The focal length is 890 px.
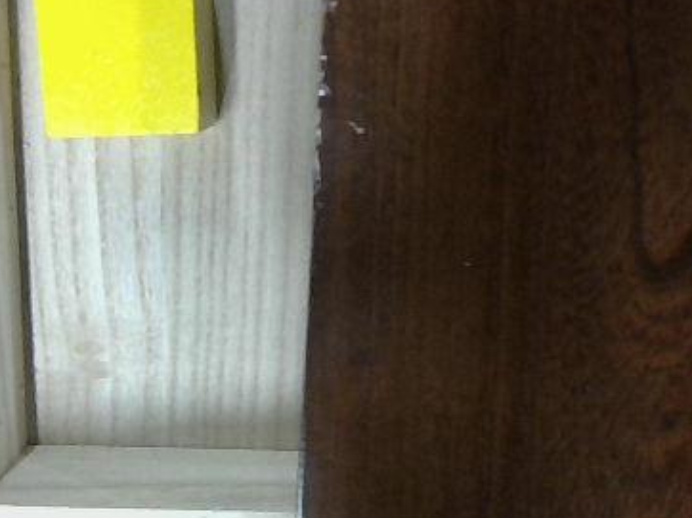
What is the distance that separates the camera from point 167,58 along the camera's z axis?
0.896 feet

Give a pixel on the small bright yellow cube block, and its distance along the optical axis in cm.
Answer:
(123, 50), 27.2 cm

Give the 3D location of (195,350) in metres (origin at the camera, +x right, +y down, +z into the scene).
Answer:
(-0.059, 0.036, 0.344)

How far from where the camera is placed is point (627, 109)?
9.75 inches

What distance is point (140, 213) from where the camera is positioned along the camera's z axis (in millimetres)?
332

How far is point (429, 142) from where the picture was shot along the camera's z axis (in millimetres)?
245

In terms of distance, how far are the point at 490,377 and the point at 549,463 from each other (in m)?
0.034

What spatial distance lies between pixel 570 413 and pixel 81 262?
0.187 m

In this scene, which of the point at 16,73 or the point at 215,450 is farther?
the point at 215,450

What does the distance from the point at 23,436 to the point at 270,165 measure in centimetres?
14.5

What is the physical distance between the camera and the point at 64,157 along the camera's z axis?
327 mm

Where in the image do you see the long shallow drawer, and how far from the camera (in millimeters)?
(167, 323), 342 millimeters

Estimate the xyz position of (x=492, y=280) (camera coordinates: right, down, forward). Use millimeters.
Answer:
(41, 6, 254)

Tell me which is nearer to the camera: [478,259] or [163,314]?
[478,259]

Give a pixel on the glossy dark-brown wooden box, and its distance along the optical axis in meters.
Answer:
(605, 209), 0.253 meters

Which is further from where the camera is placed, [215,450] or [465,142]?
[215,450]

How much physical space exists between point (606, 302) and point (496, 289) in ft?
0.107

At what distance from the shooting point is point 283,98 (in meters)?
0.325

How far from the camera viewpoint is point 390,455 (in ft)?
0.862

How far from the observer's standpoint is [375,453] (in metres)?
0.262
